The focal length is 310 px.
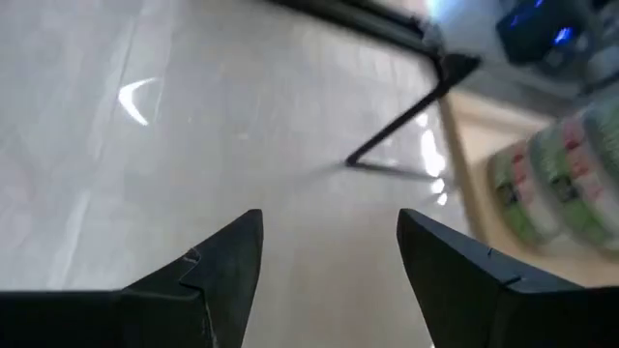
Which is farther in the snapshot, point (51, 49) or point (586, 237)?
point (51, 49)

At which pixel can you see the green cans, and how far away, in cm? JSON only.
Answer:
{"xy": [555, 174], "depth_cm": 17.6}

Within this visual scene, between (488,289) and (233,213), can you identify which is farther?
(233,213)

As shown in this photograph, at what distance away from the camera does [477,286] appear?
67 millimetres

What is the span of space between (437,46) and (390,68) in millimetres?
127

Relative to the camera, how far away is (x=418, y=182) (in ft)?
1.311

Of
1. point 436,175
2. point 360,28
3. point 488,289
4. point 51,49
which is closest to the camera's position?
point 488,289

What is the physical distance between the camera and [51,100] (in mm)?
258

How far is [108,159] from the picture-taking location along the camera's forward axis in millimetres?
258

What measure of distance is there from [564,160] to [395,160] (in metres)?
0.227

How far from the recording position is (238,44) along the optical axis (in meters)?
0.367

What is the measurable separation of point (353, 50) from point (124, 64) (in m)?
0.297

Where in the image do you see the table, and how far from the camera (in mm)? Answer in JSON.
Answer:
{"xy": [145, 145], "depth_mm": 275}

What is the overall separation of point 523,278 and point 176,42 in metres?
0.363

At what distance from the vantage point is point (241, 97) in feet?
1.111

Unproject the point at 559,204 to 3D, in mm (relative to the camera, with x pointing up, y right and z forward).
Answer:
(-18, 144, 178)

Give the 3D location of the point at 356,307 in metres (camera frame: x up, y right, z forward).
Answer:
(-0.128, 0.046, 0.299)

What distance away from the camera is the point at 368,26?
48.3 centimetres

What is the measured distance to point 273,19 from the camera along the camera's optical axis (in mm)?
410
